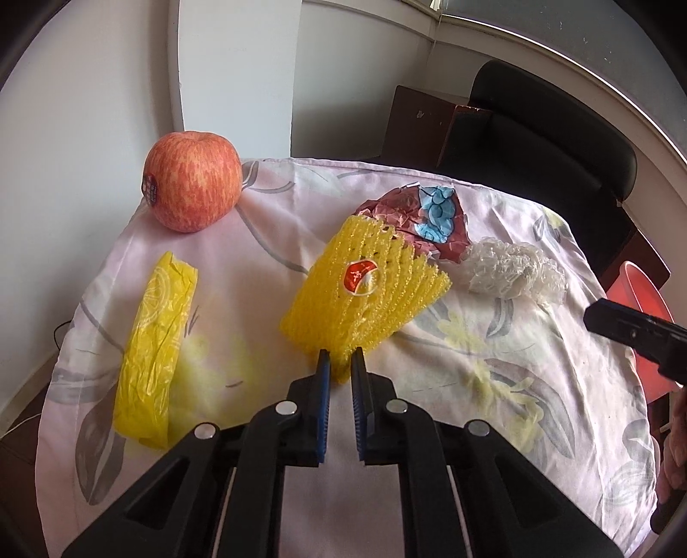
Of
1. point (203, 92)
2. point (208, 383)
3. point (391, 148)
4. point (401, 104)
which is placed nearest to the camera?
point (208, 383)

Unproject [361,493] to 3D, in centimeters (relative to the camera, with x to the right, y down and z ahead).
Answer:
(0.9, 9.0, 9.3)

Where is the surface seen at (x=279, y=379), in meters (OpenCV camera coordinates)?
(-0.031, 0.043, 0.124)

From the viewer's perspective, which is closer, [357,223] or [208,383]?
[208,383]

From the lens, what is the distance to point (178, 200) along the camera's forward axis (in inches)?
5.70

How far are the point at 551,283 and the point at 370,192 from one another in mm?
177

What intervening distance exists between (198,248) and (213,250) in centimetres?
1.3

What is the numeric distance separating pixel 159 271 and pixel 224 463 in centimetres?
9.4

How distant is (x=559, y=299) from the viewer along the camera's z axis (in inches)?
6.23

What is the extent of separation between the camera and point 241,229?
0.19m

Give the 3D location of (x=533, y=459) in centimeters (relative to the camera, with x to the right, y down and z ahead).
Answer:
(11.4, 10.0, 10.3)

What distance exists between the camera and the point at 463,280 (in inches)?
6.54

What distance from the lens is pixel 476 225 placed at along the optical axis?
0.23m

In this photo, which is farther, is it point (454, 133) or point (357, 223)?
point (454, 133)

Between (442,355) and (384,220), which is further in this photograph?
(384,220)

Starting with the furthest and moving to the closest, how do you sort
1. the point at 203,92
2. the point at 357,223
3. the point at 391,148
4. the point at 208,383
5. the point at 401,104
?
the point at 391,148
the point at 401,104
the point at 203,92
the point at 357,223
the point at 208,383

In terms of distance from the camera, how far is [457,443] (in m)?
0.07

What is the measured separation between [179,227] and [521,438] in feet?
0.88

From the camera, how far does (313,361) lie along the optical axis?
132mm

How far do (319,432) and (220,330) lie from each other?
0.09m

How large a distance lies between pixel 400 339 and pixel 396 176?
0.17 meters

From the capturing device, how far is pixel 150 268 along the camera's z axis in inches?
5.97

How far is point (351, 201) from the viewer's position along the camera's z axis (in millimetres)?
223
